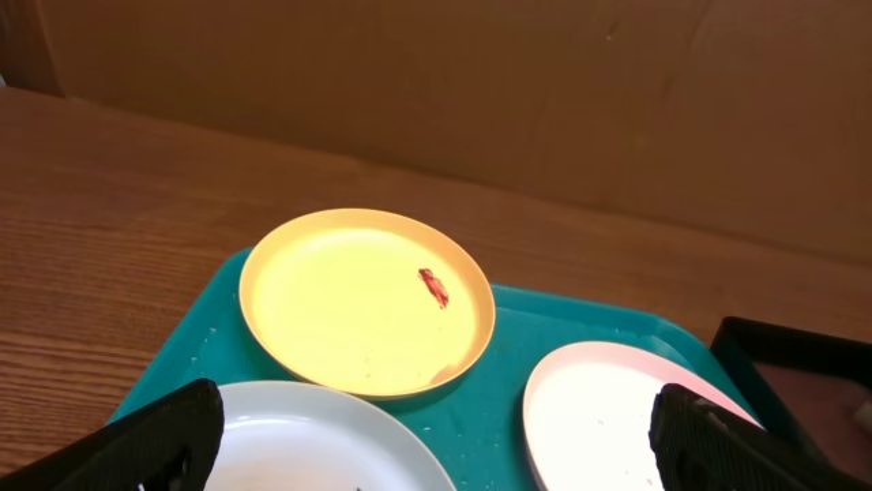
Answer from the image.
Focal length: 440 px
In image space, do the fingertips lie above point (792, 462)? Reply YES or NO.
YES.
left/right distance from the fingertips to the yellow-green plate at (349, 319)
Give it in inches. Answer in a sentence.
The sideways correction needed to align the end effector with the yellow-green plate at (349, 319) is 2.5 inches to the left.
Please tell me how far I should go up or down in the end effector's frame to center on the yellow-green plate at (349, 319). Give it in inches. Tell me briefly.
Shift 4.6 inches down.
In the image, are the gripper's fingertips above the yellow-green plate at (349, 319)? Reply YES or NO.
NO.
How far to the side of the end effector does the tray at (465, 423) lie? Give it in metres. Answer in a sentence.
The side-to-side move that centers the gripper on the tray at (465, 423) is 0.017 metres to the right.
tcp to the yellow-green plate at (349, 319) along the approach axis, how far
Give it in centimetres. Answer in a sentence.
The approach-axis offset between the TCP and the yellow-green plate at (349, 319) is 19.5 centimetres.
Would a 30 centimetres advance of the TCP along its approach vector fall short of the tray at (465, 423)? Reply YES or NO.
NO
